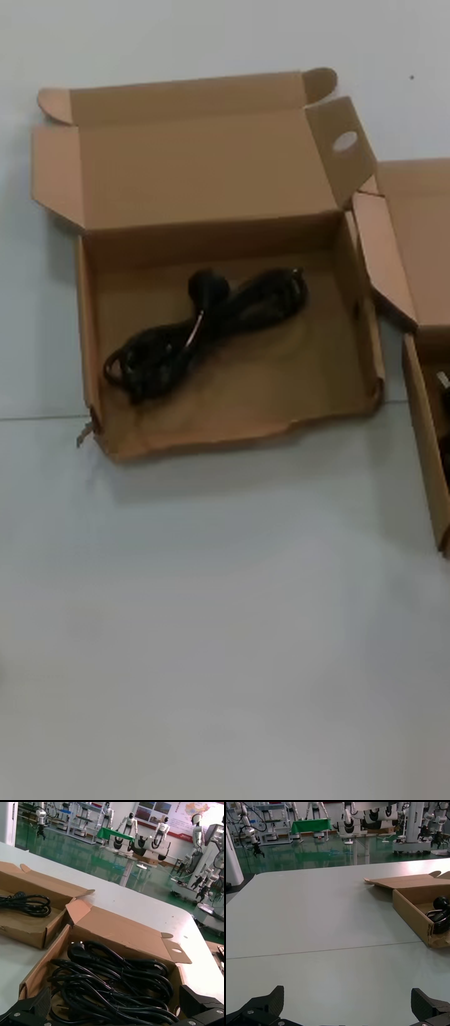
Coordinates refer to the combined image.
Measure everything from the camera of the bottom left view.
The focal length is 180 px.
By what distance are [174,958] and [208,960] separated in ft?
0.619

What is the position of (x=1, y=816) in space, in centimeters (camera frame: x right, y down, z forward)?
(-113.2, -99.9, 183.1)

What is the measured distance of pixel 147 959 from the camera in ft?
1.142

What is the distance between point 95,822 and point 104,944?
4.744 m

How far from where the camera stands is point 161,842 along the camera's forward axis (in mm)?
1596

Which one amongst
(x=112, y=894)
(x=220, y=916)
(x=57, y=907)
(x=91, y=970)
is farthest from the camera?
(x=220, y=916)

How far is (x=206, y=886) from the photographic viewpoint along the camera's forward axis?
1.919 meters

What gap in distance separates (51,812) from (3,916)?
16.519 feet

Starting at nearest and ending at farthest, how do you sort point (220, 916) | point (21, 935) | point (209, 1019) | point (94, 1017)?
1. point (209, 1019)
2. point (94, 1017)
3. point (21, 935)
4. point (220, 916)

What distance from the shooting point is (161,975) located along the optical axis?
0.330 metres

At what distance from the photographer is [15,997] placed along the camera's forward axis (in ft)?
0.861

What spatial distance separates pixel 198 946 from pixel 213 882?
5.415ft

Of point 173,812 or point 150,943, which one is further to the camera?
point 173,812

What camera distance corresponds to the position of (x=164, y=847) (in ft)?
5.394

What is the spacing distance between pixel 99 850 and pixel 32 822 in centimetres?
172.4

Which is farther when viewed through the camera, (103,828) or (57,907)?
(103,828)

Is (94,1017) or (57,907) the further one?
(57,907)

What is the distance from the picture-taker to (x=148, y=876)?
3926 mm

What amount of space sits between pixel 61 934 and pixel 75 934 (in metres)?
0.047

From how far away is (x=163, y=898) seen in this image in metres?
2.953

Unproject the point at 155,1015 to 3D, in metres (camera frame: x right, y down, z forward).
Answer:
(0.058, 0.136, 0.244)

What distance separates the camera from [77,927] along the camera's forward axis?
38.4cm

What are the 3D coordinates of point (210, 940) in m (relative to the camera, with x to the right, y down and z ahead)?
(1.052, 0.282, 1.954)
